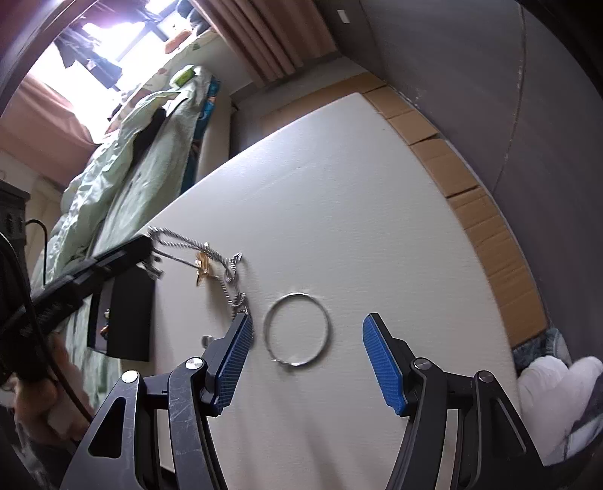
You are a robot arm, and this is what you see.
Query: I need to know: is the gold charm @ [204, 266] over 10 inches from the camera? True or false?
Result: False.
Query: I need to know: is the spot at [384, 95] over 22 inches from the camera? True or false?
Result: True.
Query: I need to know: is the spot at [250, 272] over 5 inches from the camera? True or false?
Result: True.
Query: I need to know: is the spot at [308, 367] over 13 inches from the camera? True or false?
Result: False.
